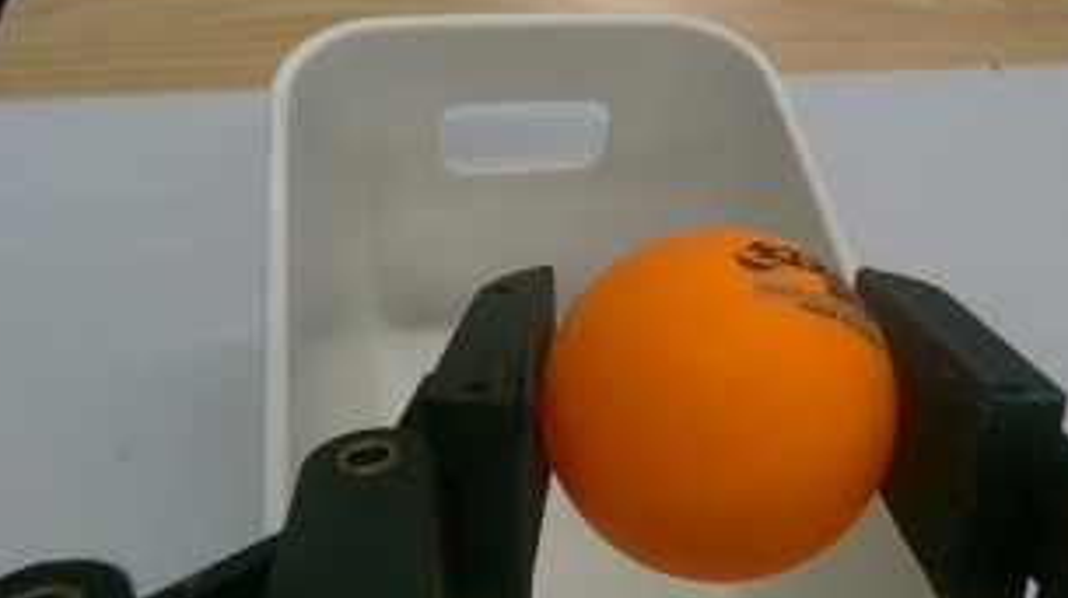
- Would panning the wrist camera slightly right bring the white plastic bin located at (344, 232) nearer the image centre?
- no
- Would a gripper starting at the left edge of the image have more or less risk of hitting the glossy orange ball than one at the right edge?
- less
